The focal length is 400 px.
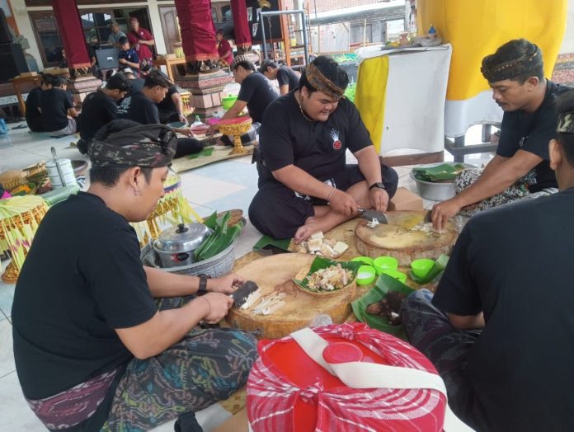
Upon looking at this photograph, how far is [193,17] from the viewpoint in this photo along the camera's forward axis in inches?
269

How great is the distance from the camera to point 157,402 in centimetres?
141

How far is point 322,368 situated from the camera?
1.01m

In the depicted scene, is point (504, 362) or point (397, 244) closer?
point (504, 362)

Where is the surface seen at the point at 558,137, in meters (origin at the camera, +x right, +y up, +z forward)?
(0.73, 0.21, 1.08)

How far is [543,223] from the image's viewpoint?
0.95 metres

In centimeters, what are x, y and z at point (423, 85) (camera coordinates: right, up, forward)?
(122, 117, 358)

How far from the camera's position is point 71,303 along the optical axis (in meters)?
1.21

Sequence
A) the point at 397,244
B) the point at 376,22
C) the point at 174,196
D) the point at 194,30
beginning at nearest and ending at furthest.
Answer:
the point at 397,244 → the point at 174,196 → the point at 194,30 → the point at 376,22

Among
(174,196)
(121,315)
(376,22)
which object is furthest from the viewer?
(376,22)

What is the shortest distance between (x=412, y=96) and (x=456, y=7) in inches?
30.1

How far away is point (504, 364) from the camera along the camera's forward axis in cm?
102

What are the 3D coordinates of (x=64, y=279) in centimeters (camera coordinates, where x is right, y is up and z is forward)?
(-66, -19, 118)

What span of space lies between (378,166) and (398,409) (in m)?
2.12

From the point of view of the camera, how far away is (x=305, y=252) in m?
2.40

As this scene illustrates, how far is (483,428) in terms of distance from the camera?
1146 millimetres

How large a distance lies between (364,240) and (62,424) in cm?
159

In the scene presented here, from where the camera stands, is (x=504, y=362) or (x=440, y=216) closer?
(x=504, y=362)

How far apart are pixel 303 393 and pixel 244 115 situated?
5.16 meters

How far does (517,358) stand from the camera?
38.7 inches

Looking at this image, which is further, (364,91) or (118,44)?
(118,44)

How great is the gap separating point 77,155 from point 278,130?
489 centimetres

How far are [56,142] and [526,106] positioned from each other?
304 inches
